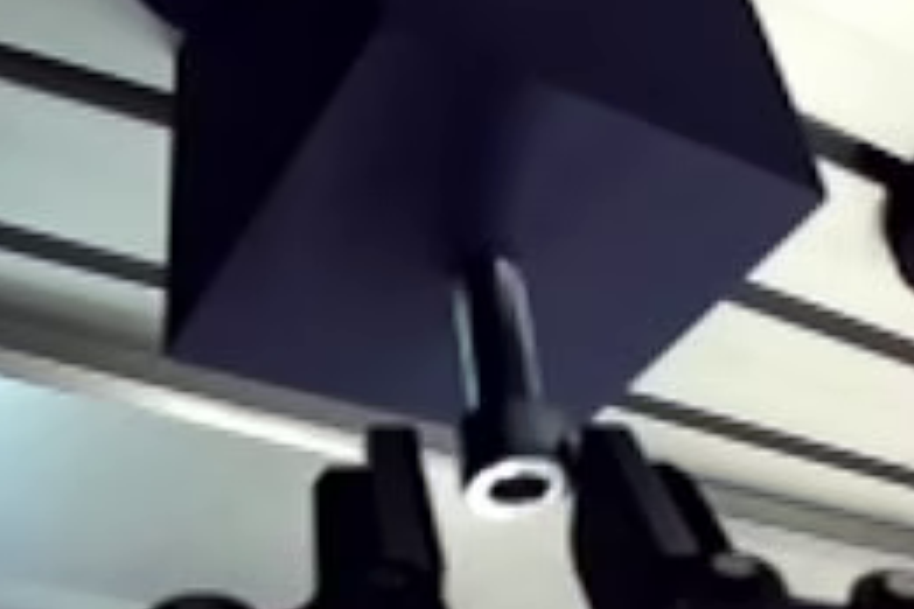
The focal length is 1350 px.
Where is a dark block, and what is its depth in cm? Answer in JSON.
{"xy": [478, 68], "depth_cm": 16.3}
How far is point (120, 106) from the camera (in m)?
0.27
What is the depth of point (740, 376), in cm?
34.0
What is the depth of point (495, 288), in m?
0.19
